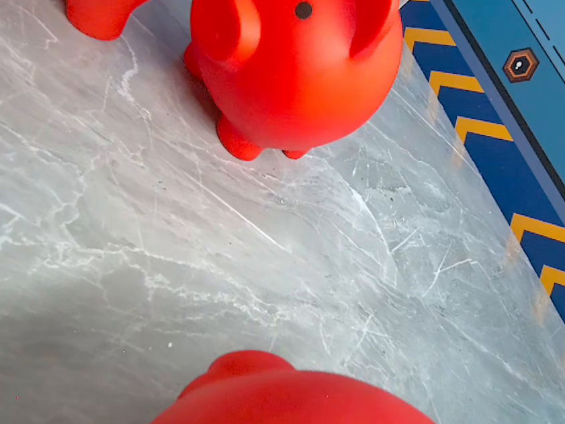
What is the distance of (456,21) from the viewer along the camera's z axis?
70.9 cm

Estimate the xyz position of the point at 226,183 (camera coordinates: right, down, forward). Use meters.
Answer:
(-0.026, -0.012, 0.216)

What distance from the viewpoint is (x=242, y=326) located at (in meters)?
0.18

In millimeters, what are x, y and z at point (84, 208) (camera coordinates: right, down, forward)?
(-67, -1, 157)

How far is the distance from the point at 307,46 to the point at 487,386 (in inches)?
10.30

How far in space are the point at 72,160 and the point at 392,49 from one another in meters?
0.14

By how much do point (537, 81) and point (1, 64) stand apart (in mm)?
686

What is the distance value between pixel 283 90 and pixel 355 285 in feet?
0.37

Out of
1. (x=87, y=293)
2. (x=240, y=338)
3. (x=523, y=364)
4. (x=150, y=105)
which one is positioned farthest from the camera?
(x=523, y=364)

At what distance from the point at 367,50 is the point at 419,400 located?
0.577ft

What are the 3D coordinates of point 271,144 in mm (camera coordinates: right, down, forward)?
(-5, -30, 220)

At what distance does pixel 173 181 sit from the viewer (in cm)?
19.2

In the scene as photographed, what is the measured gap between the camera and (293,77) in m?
0.19

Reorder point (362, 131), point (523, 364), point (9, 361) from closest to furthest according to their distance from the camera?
point (9, 361) < point (362, 131) < point (523, 364)

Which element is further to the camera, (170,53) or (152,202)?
(170,53)

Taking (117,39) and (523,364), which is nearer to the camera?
(117,39)

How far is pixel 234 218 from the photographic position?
0.21 meters

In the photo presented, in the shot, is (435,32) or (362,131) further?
(435,32)

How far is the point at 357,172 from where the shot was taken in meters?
0.32

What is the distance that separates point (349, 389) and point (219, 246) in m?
0.11

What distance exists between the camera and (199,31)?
0.20 metres

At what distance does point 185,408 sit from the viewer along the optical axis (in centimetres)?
8.9

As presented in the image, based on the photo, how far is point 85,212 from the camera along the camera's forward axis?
0.514 ft
